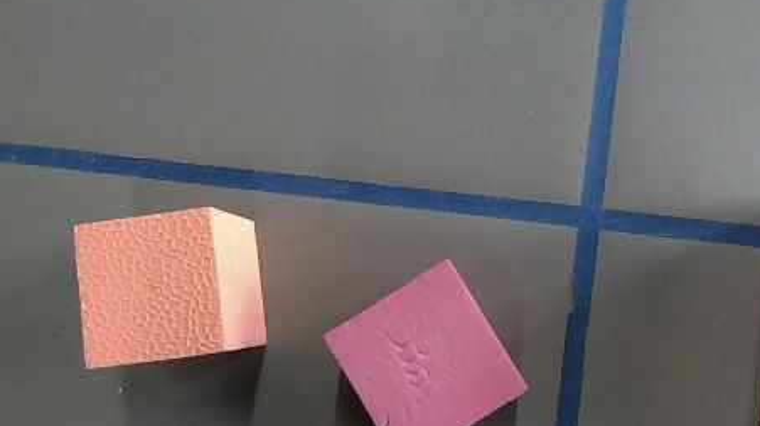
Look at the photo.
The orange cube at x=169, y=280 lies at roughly 32.0 cm from the camera.
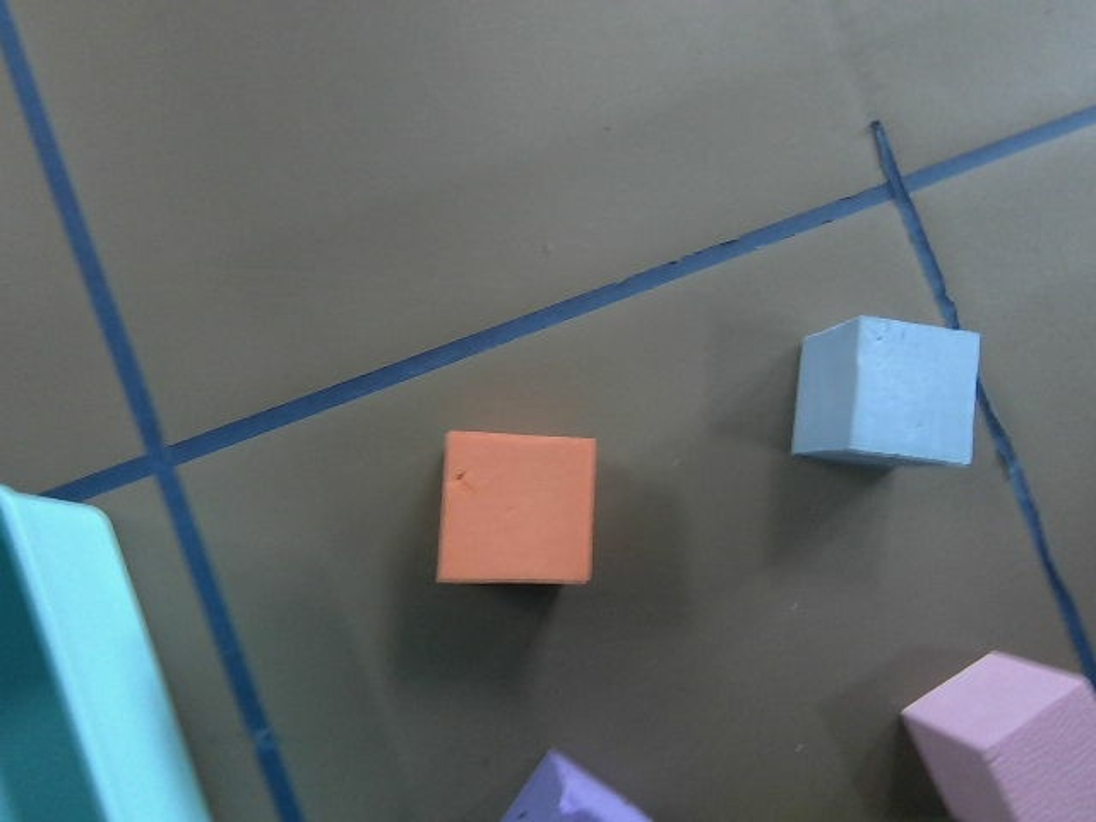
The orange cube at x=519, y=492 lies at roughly 33.0 cm from the camera.
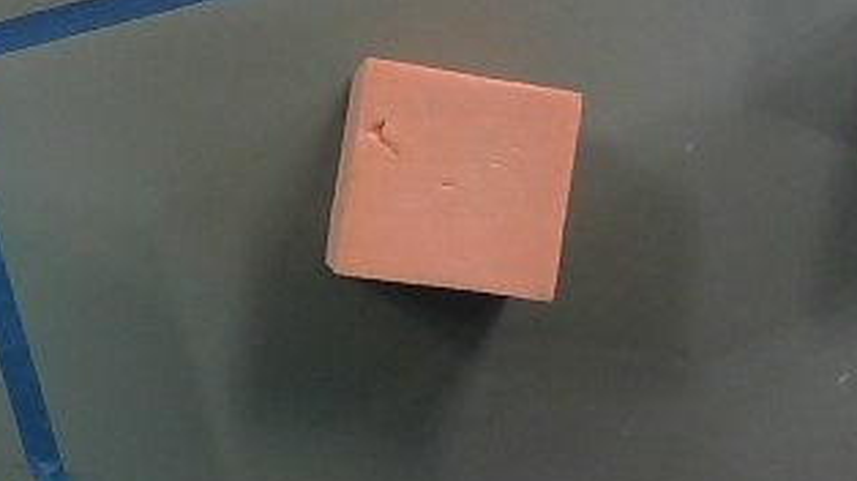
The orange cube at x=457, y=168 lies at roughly 35.2 cm from the camera.
